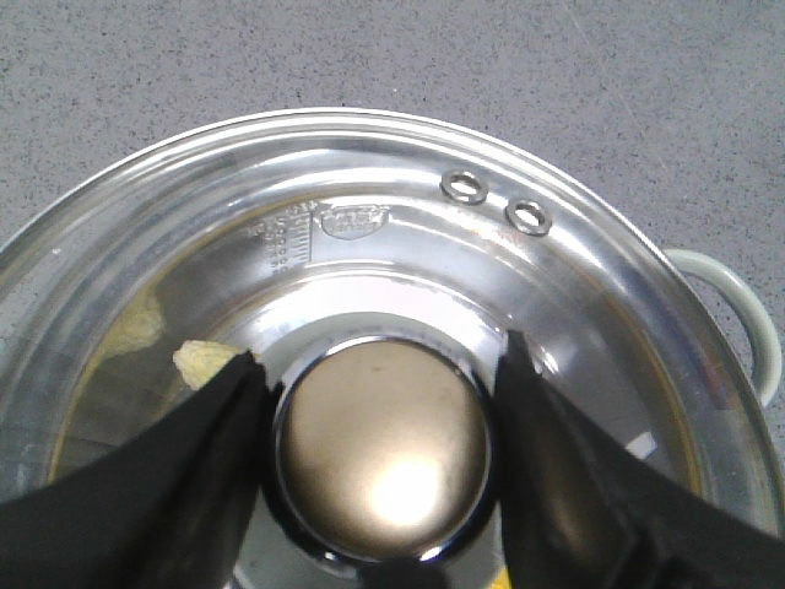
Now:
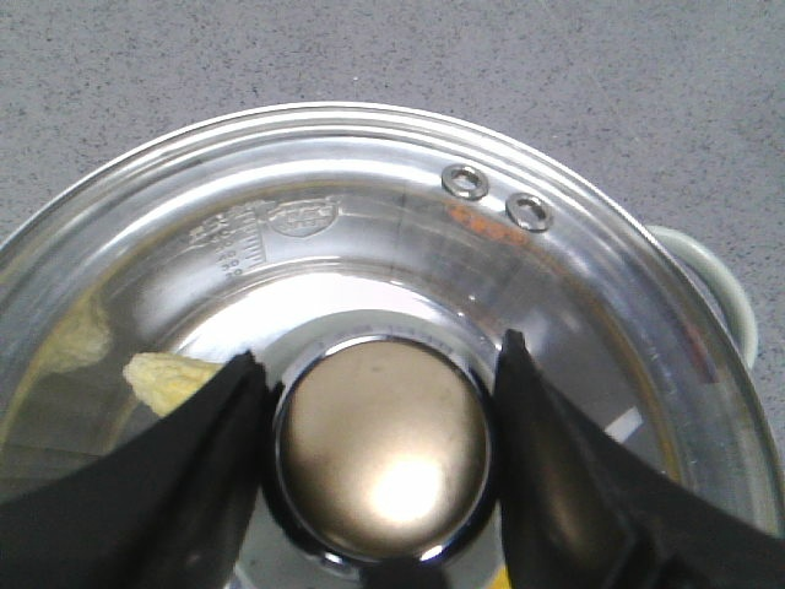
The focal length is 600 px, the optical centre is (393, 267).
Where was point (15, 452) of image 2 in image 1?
[80, 425]
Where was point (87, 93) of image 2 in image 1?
[138, 88]
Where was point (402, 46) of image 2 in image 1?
[442, 61]
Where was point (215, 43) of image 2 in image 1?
[262, 47]
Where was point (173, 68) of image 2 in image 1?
[221, 69]
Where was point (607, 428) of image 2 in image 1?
[633, 442]
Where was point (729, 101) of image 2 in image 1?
[754, 135]
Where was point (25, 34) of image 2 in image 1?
[80, 27]
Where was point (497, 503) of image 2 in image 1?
on the gripper
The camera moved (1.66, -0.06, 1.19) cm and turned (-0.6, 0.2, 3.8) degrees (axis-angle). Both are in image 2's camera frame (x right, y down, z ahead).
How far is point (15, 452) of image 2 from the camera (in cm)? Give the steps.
Same point in image 1: (80, 425)
Lens distortion: small
With the camera's turn undone = (80, 425) rotated by (0.6, -0.2, -3.8) degrees = (89, 439)
Parallax in x = 89 - 15 = 74 px
Pixels from centre = 89 - 393 = -304 px
Depth = (focal length · move right - pixels from centre · move ahead) / parallax = (600 · 1.66 - (-304) · 1.19) / 74 = (996 - (-361.76)) / 74 = 1357.76 / 74 = 18.3 cm
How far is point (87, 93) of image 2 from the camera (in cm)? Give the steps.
Same point in image 1: (138, 88)
Lens distortion: small
With the camera's turn undone = (138, 88) rotated by (0.6, -0.2, -3.8) degrees = (123, 98)
Parallax in x = 123 - 87 = 36 px
Pixels from centre = 123 - 393 = -270 px
Depth = (focal length · move right - pixels from centre · move ahead) / parallax = (600 · 1.66 - (-270) · 1.19) / 36 = (996 - (-321.3)) / 36 = 1317.3 / 36 = 36.6 cm
